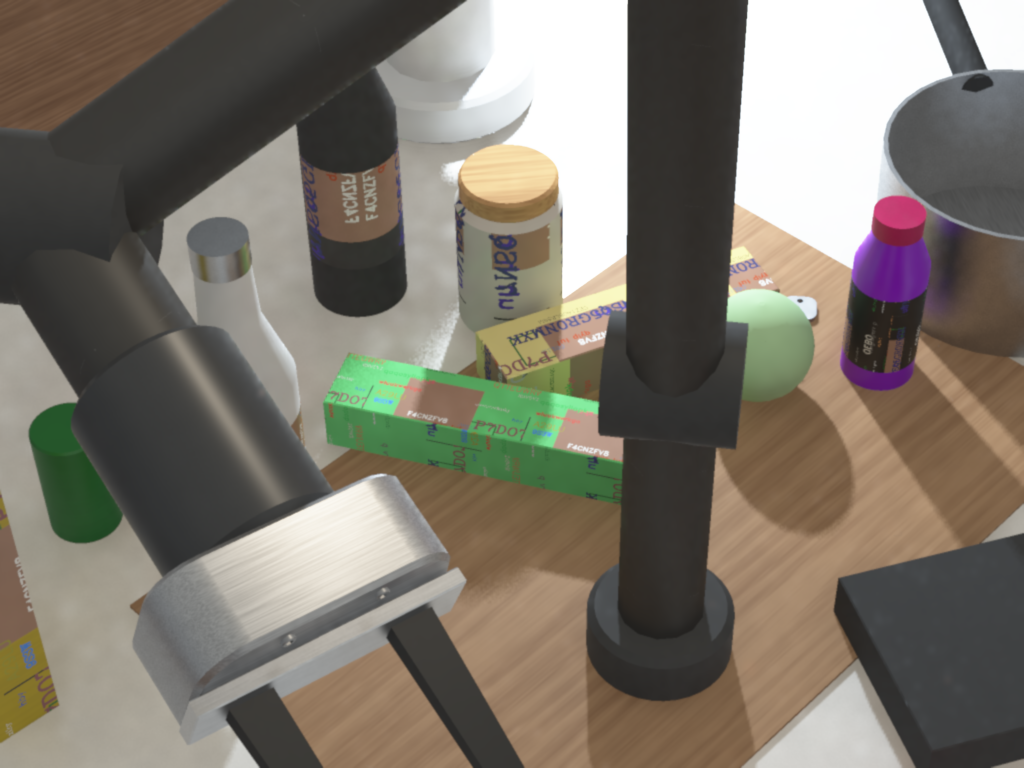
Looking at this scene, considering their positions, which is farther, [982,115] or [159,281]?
[982,115]

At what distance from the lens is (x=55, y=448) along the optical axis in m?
1.122

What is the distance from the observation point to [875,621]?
3.549 feet

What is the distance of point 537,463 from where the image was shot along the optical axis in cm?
117.8

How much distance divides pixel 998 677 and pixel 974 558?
0.262ft

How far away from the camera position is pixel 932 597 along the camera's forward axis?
1093mm

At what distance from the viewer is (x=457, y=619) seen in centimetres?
112.4

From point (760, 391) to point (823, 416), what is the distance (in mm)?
49

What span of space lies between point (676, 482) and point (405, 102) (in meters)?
0.508

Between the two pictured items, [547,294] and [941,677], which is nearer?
[941,677]

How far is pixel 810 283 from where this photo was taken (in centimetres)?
131.7

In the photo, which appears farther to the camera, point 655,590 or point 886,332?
point 886,332

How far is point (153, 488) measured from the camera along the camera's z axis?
2.095 ft

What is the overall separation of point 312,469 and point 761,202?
2.550 feet

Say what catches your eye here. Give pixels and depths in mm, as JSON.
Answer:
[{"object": "bottle", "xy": [887, 297], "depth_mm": 1194}, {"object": "jar", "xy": [508, 235], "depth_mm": 1212}]

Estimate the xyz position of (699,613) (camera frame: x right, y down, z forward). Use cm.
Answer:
(9.7, 11.9, 107.1)

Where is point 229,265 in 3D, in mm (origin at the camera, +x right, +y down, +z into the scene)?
(-136, -57, 995)

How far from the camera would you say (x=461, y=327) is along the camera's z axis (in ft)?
4.250
